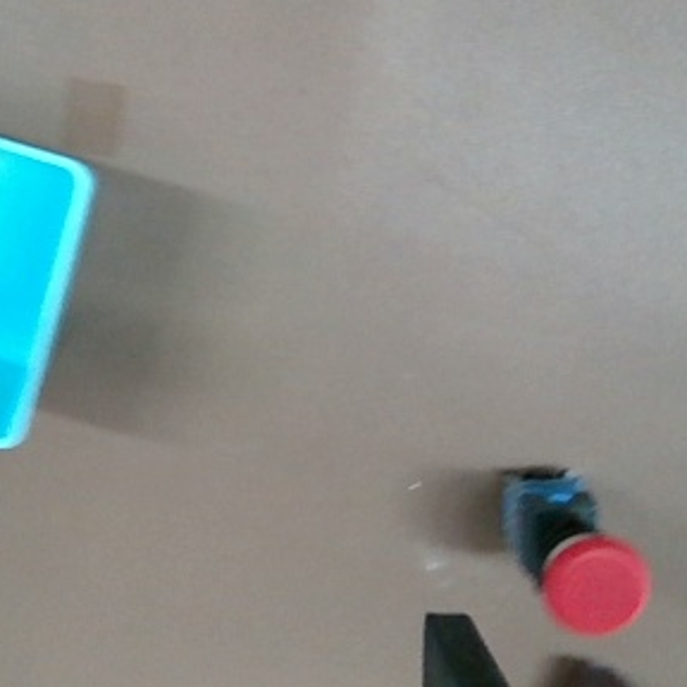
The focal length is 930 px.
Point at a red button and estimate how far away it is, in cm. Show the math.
Location: (597, 578)
Edge pixels: (542, 584), (650, 584)
Span in pixels = 650 - 542 = 108 px
True span: about 3.7 cm
Depth = focal length * true span / span in pixels = 930 * 3.7 / 108 = 31.9 cm
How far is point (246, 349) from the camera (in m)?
0.397
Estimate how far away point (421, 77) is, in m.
0.372
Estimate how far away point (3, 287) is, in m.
0.394
